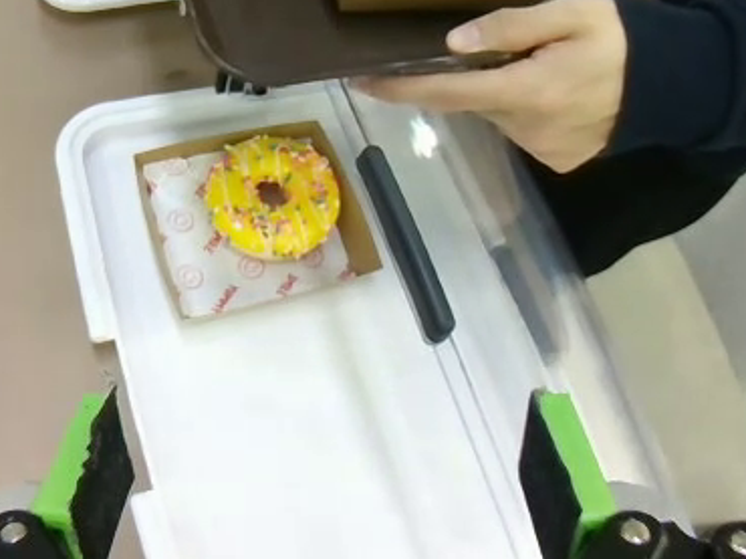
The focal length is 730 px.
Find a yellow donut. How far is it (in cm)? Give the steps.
Location: (275, 190)
Edge pixels: (205, 191), (340, 203)
Size in the image = √((340 − 205)² + (203 − 191)²) = 136 px
Physical size ≈ 9.4 cm
Depth = focal length × physical size ÷ size in the image = 730 × 9.4 ÷ 136 = 50.5 cm
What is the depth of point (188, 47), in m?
0.60
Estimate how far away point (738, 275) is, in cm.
176.9
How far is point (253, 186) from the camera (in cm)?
50.4
